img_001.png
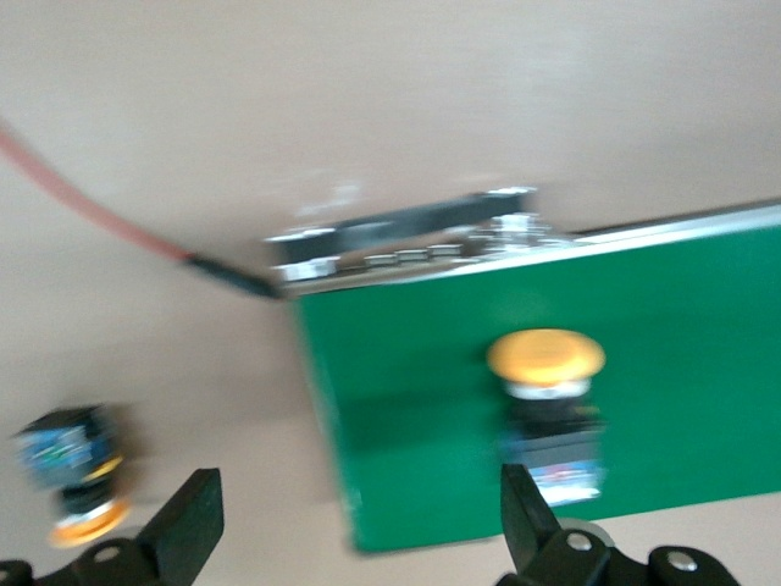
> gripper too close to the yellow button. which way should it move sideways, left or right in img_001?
left
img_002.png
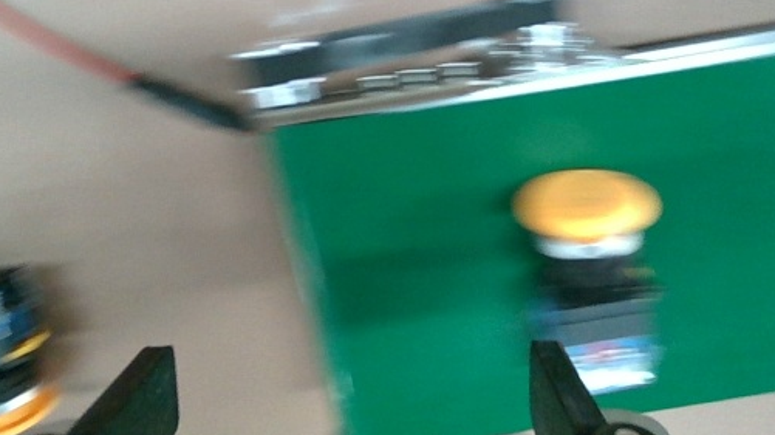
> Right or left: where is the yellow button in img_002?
right
